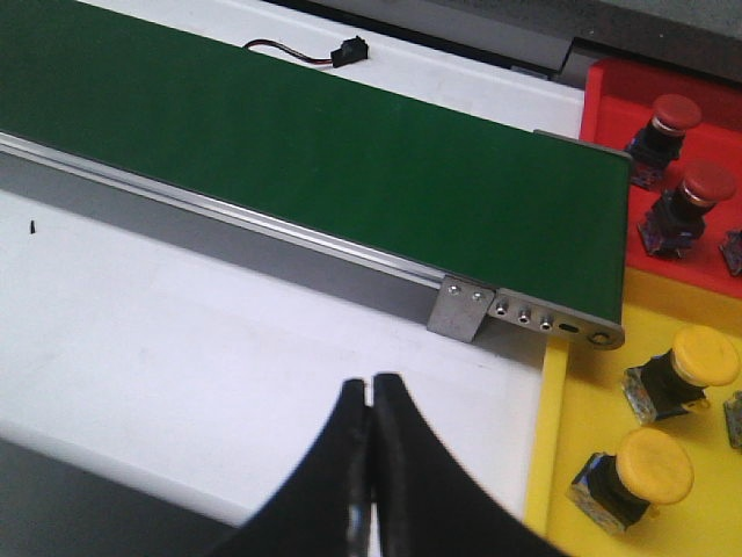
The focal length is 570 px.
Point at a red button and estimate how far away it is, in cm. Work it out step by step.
Location: (676, 110)
Edges: (654, 111), (700, 111)
Apparent size = 700 - 654 = 46 px
Actual size ~ 3.6 cm
Depth = focal length * actual size / apparent size = 570 * 3.6 / 46 = 44.6 cm
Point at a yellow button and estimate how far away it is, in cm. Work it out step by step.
Location: (653, 464)
Edges: (640, 497), (669, 438)
Apparent size = sqrt((669 - 640)**2 + (497 - 438)**2) = 66 px
Actual size ~ 3.5 cm
Depth = focal length * actual size / apparent size = 570 * 3.5 / 66 = 30.2 cm
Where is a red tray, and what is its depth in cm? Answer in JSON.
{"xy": [622, 89], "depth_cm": 56.8}
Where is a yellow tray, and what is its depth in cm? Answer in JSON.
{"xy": [586, 414], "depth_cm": 38.1}
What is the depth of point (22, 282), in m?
0.40
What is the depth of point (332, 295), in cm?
42.0
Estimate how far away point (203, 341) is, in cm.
38.7
